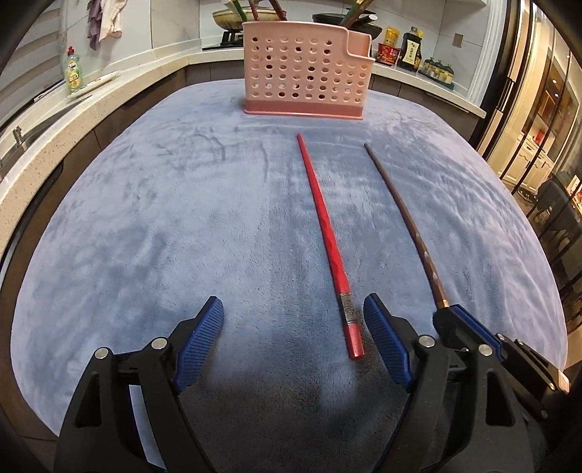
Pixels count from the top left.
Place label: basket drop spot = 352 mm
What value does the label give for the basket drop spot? The label gives 352 mm for the basket drop spot.
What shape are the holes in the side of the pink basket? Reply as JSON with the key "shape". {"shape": "round"}
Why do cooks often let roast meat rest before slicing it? Resting helps the meat keep more of its juices when it is cut.
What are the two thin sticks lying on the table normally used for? Picking up food
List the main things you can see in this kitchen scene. Table, chopsticks, pink basket, counter, bottles, gripper
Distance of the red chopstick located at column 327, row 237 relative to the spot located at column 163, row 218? From the spot located at column 163, row 218 to the red chopstick located at column 327, row 237 it is 12.7 centimeters.
